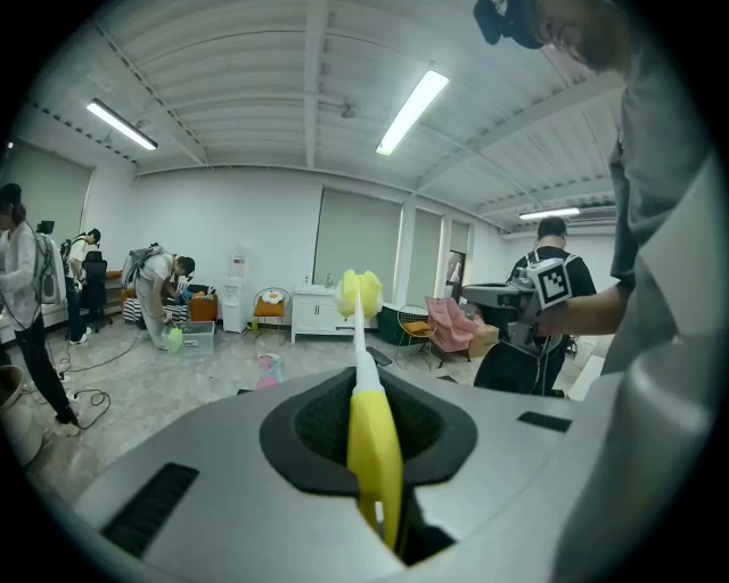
Q1. How far away does point (391,167) sit from the point where this was shot?
a: 2.52 meters
b: 1.30 meters
c: 0.67 meters
d: 0.35 meters
A1. a

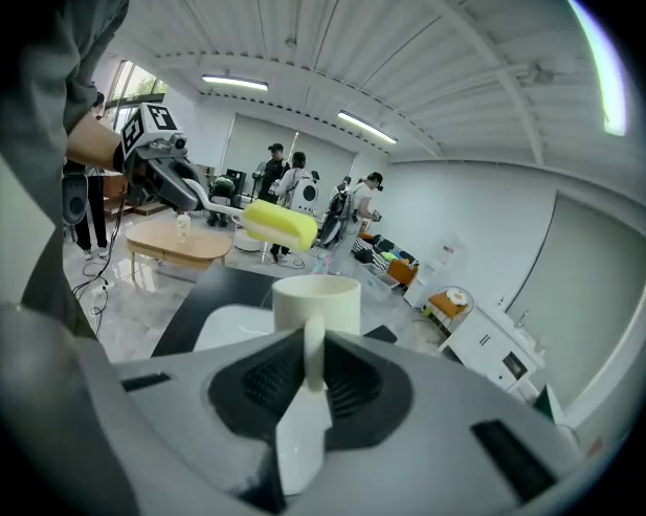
Q2. How far away does point (351,195) sit from the point where this was shot?
a: 1.35 meters
b: 2.06 meters
A2. b

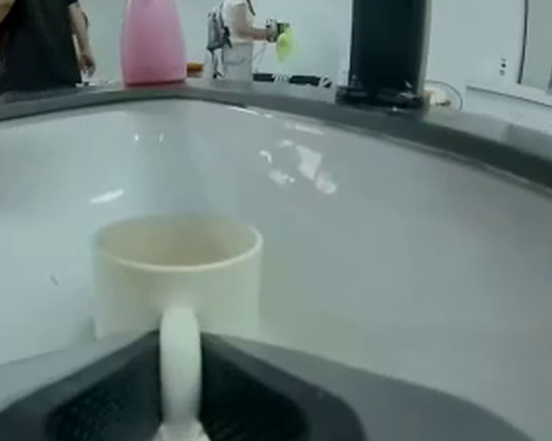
Q3. How far away does point (379,123) sit from the point where this was shot?
a: 0.14 meters
b: 0.20 meters
A3. a

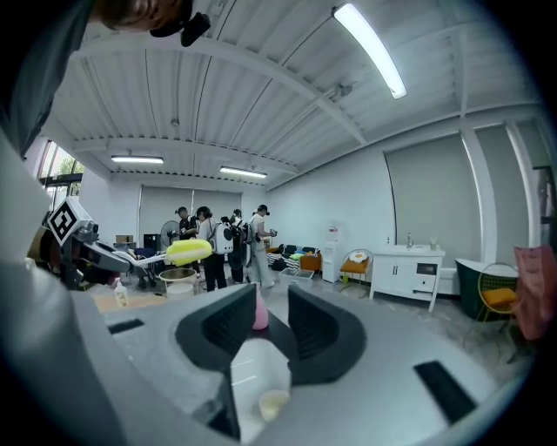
Q4. How far away does point (232,265) sit from the point where this was shot?
a: 4.20 meters
b: 2.49 meters
A4. b

